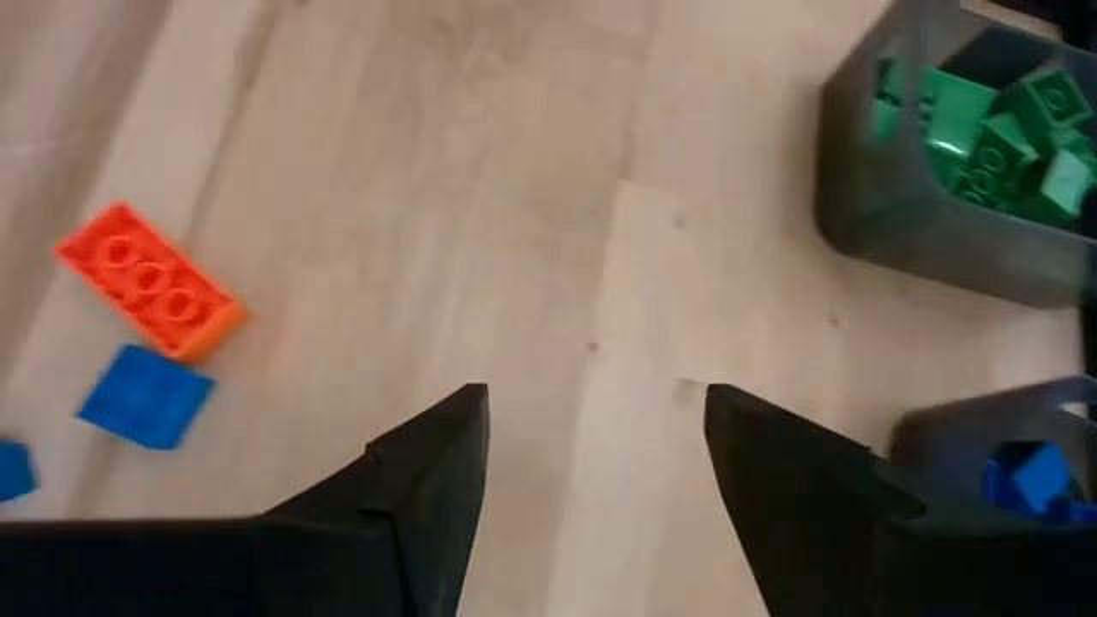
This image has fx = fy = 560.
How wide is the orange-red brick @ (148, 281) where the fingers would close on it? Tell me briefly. A gripper closing on the orange-red brick @ (148, 281) needs an opening of about 1.3 in.
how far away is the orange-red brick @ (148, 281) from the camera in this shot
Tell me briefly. The z-distance from the camera to the orange-red brick @ (148, 281) is 8.8 in.
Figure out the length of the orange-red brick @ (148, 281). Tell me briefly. The estimated length of the orange-red brick @ (148, 281) is 2.7 in.
